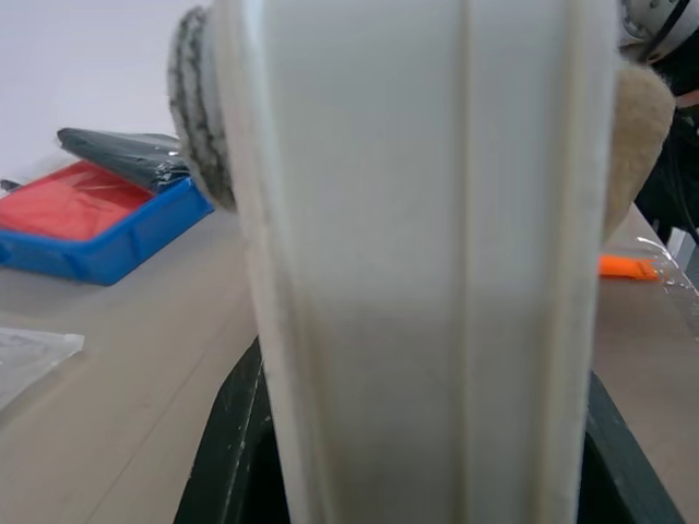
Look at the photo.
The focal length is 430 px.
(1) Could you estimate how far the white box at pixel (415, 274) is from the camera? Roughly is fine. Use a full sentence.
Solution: In camera coordinates, the white box at pixel (415, 274) has a depth of 6 cm.
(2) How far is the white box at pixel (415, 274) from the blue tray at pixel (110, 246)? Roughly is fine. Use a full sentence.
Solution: The segment joining the white box at pixel (415, 274) and the blue tray at pixel (110, 246) has a length of 50 cm.
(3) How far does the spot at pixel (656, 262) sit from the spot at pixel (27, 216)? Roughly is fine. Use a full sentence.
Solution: The distance separating the spot at pixel (27, 216) and the spot at pixel (656, 262) is roughly 68 cm.
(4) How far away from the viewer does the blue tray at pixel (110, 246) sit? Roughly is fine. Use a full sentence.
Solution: From the lens, the blue tray at pixel (110, 246) is about 47 cm away.
